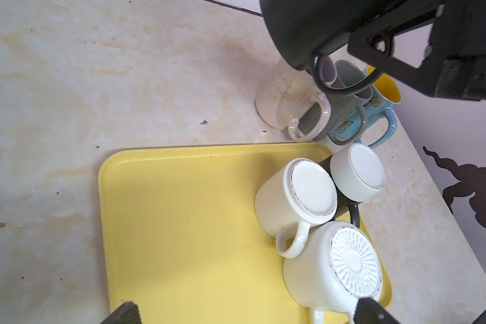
If a plan requires the blue mug at (385, 100) to be left of the gripper in the camera view, is that requirement met? -> no
Stretching a string straight from the camera to each, which of the cream mug at (332, 275) or the blue mug at (385, 100) needs less string? -> the cream mug
Subtracting the camera distance of the cream mug at (332, 275) from that of the blue mug at (385, 100), is the result positive or negative? -> positive
To place a caption next to the blue mug at (385, 100) inside the gap between the blue mug at (385, 100) and the gripper, should it sit to the left or right of the blue mug at (385, 100)? -> left
